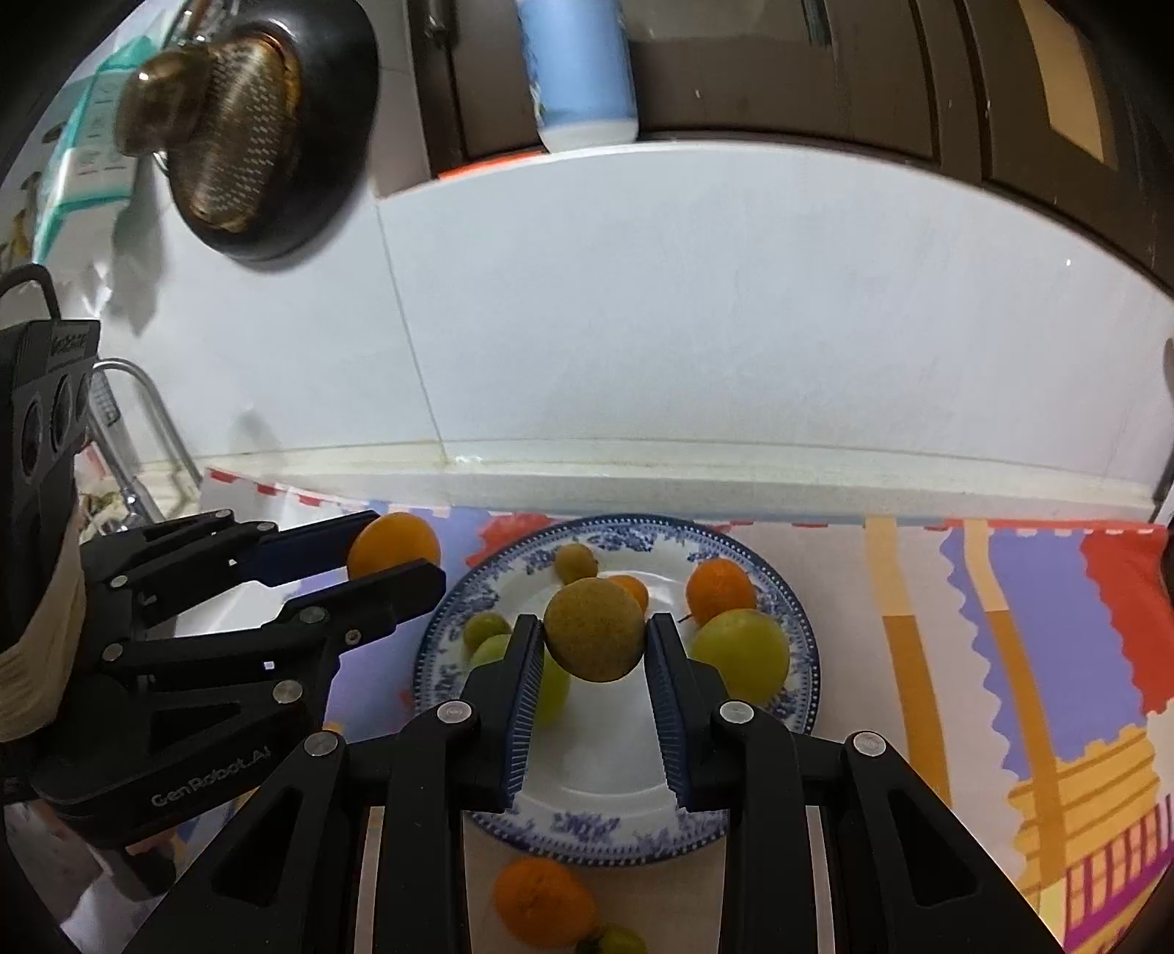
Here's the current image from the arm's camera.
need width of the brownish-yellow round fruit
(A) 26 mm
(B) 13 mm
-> A
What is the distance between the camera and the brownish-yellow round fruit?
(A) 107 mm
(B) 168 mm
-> A
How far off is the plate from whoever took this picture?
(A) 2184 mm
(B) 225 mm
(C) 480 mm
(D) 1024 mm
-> B
